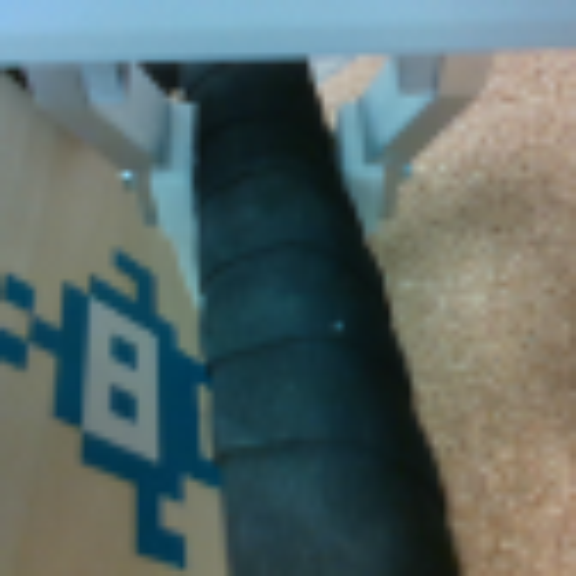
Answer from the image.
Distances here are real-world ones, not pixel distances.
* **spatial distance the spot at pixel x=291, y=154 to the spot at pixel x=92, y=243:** 0.07 m
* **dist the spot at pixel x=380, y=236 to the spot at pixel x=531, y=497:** 0.13 m
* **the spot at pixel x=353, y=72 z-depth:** 0.40 m
